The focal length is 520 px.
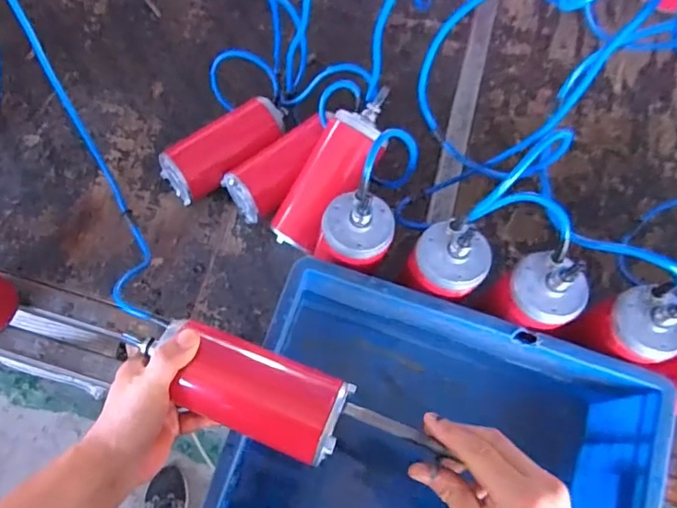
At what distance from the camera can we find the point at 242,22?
88.3 cm

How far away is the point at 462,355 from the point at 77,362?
48.6 cm

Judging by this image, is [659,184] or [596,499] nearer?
[596,499]

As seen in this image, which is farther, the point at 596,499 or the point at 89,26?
the point at 89,26

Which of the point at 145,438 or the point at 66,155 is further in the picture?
the point at 66,155

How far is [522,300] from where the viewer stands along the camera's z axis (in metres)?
0.546

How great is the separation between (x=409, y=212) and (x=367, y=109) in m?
0.161

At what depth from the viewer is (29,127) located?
741 mm

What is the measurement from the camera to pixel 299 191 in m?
0.667

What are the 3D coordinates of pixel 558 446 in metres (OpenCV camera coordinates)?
(0.252, 0.227, 0.619)

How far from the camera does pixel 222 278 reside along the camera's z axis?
681 millimetres

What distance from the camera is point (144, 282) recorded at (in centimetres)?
65.9

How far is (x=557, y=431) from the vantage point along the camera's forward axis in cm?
62.8

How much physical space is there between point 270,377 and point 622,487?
37.4 centimetres

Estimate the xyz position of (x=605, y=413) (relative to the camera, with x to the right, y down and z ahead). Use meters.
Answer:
(0.291, 0.180, 0.600)

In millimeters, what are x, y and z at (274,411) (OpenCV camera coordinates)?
(-57, 138, 433)

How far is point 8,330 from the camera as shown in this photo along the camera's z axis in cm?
60.8

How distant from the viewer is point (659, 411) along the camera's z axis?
0.535m

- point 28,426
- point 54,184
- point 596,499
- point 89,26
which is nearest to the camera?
point 596,499

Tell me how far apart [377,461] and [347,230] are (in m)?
0.287

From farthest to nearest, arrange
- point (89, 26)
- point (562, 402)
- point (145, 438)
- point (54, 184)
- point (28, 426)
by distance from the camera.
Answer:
point (28, 426), point (89, 26), point (54, 184), point (562, 402), point (145, 438)

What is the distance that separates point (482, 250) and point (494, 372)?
0.615 ft

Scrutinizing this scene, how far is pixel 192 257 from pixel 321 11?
48.4cm
